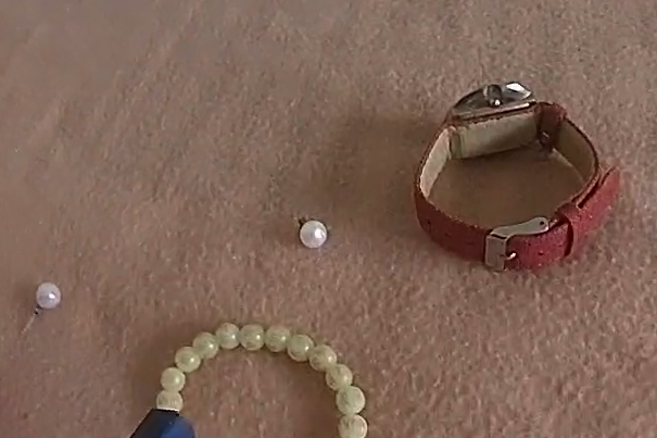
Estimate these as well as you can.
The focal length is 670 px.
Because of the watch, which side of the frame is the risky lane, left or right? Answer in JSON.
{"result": "right"}

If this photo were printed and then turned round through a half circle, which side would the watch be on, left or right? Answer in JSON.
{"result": "left"}

